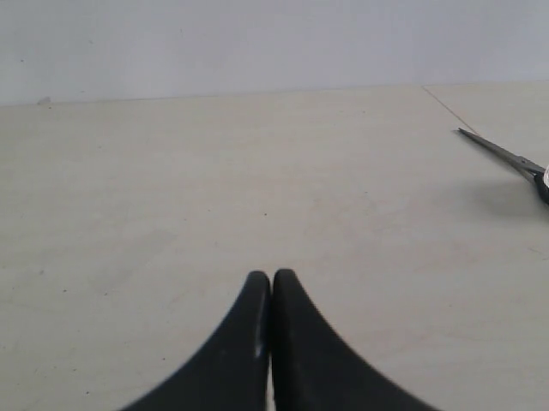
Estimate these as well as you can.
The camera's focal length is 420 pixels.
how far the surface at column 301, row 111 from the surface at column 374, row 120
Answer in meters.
Around 0.109 m.
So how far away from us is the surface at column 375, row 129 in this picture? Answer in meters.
Around 0.595 m.
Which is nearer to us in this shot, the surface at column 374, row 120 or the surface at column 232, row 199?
The surface at column 232, row 199.
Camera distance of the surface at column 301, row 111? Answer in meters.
Around 0.643 m.
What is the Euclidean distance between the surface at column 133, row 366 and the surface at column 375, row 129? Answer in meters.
Around 0.436 m.
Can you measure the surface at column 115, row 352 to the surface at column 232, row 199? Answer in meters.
Around 0.196 m.
